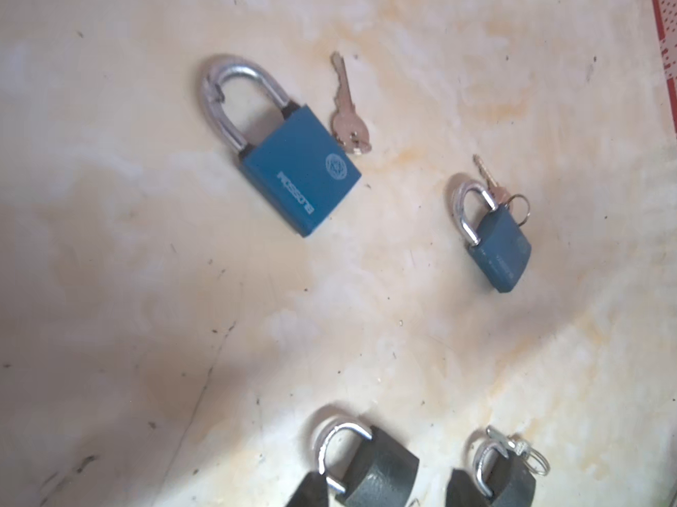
<question>How far does the small key near [349, 127] lie from the point of view of this shot? Round it.</question>
<answer>~16 cm.</answer>
<question>What gripper opening do I need for the big blue padlock near [301, 170]? Round it.</question>
<answer>~3 cm.</answer>
<question>Range to the big blue padlock near [301, 170]? Round it.</question>
<answer>~13 cm.</answer>
